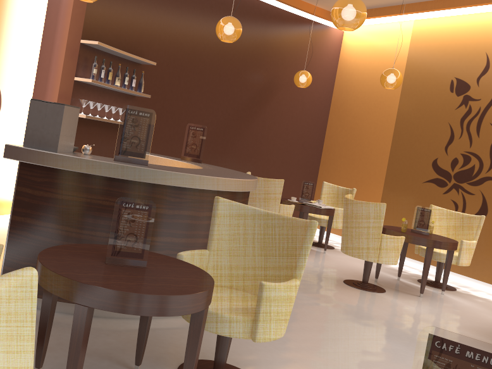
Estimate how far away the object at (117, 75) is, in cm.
718.1
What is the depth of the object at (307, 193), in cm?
848.5
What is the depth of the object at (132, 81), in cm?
744.9
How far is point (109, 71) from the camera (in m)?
6.98
